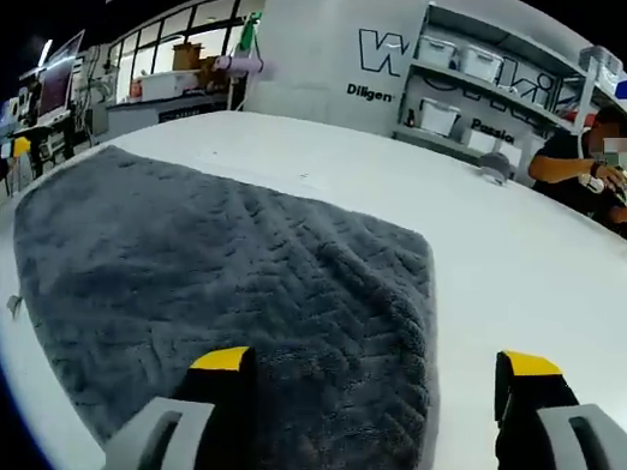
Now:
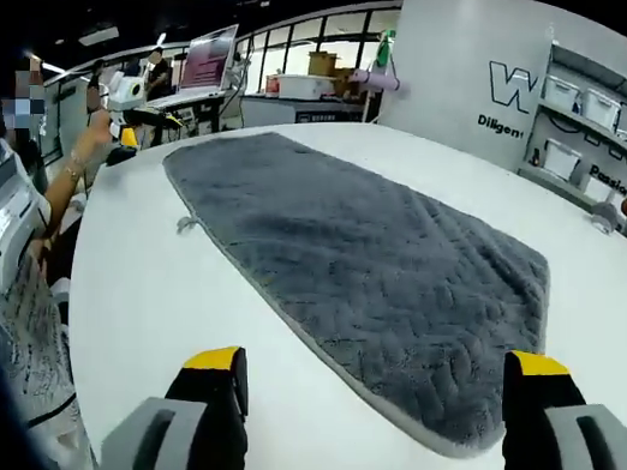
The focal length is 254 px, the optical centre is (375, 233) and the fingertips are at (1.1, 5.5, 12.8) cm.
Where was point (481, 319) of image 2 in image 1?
[316, 389]
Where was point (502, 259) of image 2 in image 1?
[350, 261]
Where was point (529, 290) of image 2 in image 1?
[396, 307]
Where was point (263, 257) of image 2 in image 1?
[55, 342]
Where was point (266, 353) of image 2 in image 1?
out of view
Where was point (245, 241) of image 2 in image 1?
[44, 321]
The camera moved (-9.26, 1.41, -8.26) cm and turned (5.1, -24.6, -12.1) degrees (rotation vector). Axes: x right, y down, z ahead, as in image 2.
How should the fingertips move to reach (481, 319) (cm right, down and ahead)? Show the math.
Match in image 1: (316, 389)
Lens distortion: too large to triangulate
Depth ≈ 19.5 cm
Right of the camera ≈ 9.0 cm
Down from the camera ≈ 7.4 cm
Offset = (right, down, depth) - fingertips = (9.0, 7.4, 19.5) - (1.1, 5.5, 12.8) = (7.9, 1.9, 6.7) cm
Would the fingertips close on that exact spot? no
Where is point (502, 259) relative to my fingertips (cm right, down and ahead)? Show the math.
Match in image 1: (350, 261)
Lens distortion: too large to triangulate
Depth ≈ 28.0 cm
Right of the camera ≈ 15.4 cm
Down from the camera ≈ 3.2 cm
Offset = (right, down, depth) - fingertips = (15.4, 3.2, 28.0) - (1.1, 5.5, 12.8) = (14.3, -2.3, 15.2) cm
Would the fingertips close on that exact spot? no
